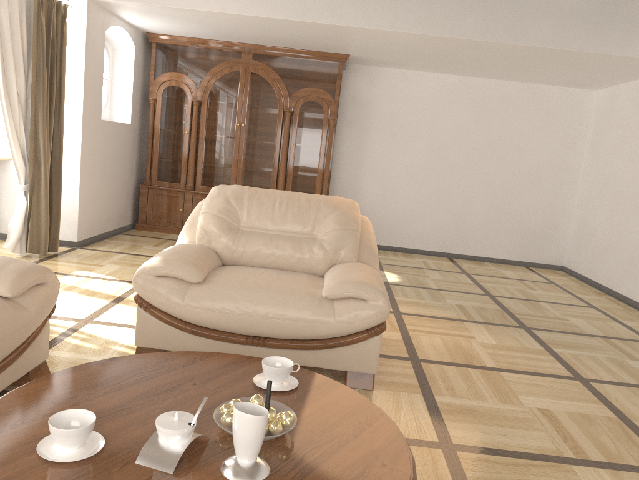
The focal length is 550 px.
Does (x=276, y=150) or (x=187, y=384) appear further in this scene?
(x=276, y=150)

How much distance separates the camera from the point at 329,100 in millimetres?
6455

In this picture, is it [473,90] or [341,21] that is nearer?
[341,21]

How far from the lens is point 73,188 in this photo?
17.3 feet

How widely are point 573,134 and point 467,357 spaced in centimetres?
466

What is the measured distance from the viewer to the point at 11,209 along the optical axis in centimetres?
531

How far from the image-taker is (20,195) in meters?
4.65

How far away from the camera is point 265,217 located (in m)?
3.31

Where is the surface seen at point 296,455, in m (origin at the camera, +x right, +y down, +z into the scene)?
(-0.06, 0.55, 1.41)

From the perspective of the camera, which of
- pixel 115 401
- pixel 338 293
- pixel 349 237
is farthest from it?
pixel 349 237

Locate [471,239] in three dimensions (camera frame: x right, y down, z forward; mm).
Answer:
(1981, -4, 7213)

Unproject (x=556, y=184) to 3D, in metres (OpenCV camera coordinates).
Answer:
(3.03, -0.71, 7.07)

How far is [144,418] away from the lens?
1.51 m

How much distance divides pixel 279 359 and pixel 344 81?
565 centimetres

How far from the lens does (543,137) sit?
22.9 ft

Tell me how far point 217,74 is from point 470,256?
12.8ft

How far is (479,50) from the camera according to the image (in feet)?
17.6

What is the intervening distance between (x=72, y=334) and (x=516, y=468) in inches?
94.3

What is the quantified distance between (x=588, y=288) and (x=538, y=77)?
2.49 meters

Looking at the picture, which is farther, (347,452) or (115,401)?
(115,401)

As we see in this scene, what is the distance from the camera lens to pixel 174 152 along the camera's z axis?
6615 mm

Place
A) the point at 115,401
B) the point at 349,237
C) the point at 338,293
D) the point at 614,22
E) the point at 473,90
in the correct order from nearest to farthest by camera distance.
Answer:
1. the point at 115,401
2. the point at 338,293
3. the point at 349,237
4. the point at 614,22
5. the point at 473,90

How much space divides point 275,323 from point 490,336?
1920mm
